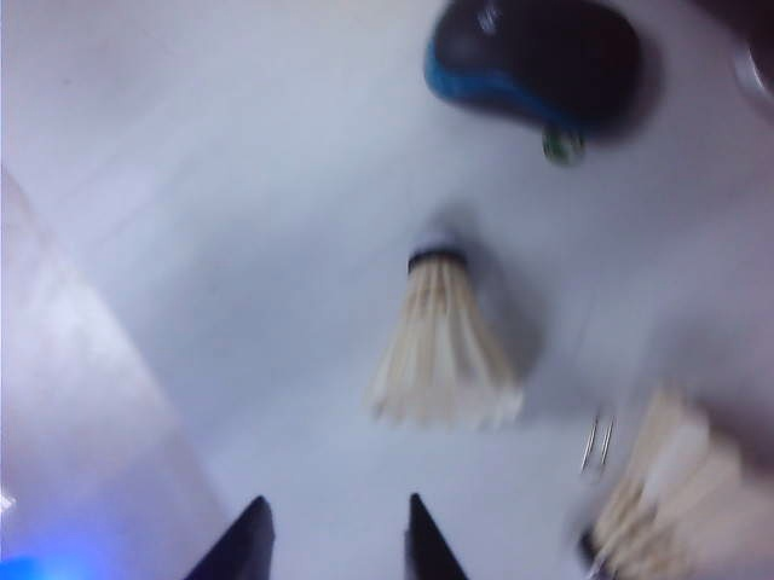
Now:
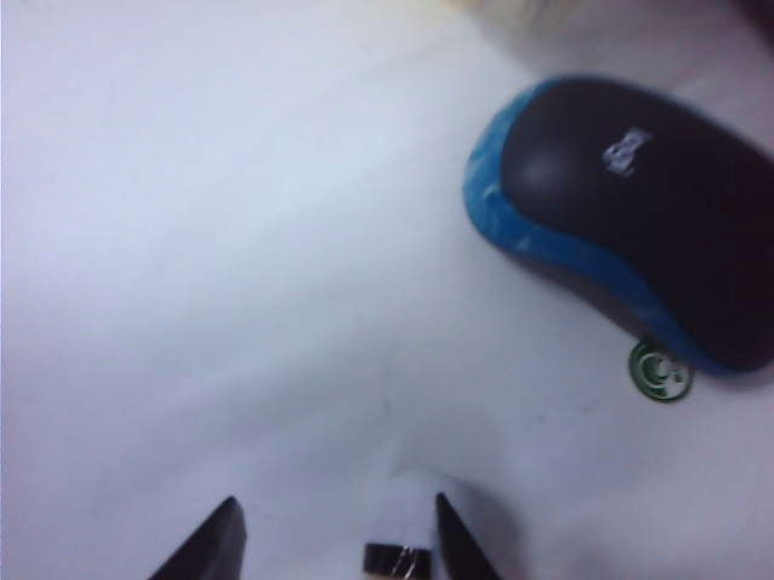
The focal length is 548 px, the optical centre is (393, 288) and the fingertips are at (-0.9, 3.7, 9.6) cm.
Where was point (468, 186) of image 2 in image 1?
[425, 71]
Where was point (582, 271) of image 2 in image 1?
[488, 94]
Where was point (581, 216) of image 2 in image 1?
[477, 62]
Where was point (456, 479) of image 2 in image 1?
[453, 223]
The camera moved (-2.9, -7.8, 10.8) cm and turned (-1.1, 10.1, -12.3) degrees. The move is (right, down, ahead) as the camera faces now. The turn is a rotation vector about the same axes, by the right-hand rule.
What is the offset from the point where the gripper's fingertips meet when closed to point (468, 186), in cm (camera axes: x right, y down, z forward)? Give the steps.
Same point in image 1: (425, 71)
Lens distortion: small
Corrected for the turn = (425, 71) rotated by (1.1, -10.1, 12.3) degrees = (376, 61)
Disparity in y = 61 − 186 = -125 px
Pixels from centre = 61 − 288 = -227 px
Depth = (focal length × move down − pixels from centre × move ahead) / disparity = (548 × (-7.8) − (-227) × 10.8) / (-125) = (-4274.4 − (-2451.6)) / (-125) = -1822.8 / (-125) = 14.6 cm
Right of the camera = (x − centre x) × depth / focal length = (468 − 393) × 14.6 / 548 = 2.0 cm
Down from the camera = (y − centre y) × depth / focal length = (186 − 288) × 14.6 / 548 = -2.7 cm
From the fingertips = (right, down, depth) − fingertips = (2.0, -2.7, 14.6) − (-0.9, 3.7, 9.6) = (2.9, -6.4, 5.0) cm
Between the fingers? no
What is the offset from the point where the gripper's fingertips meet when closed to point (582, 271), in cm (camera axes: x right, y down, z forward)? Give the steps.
Same point in image 1: (488, 94)
Lens distortion: small
Corrected for the turn = (488, 94) rotated by (1.1, -10.1, 12.3) degrees = (431, 101)
Disparity in y = 101 − 271 = -170 px
Pixels from centre = 101 − 288 = -187 px
Depth = (focal length × move down − pixels from centre × move ahead) / disparity = (548 × (-7.8) − (-187) × 10.8) / (-170) = (-4274.4 − (-2019.6)) / (-170) = -2254.8 / (-170) = 13.3 cm
Right of the camera = (x − centre x) × depth / focal length = (582 − 393) × 13.3 / 548 = 4.6 cm
Down from the camera = (y − centre y) × depth / focal length = (271 − 288) × 13.3 / 548 = -0.4 cm
From the fingertips = (right, down, depth) − fingertips = (4.6, -0.4, 13.3) − (-0.9, 3.7, 9.6) = (5.5, -4.1, 3.7) cm
Between the fingers? no
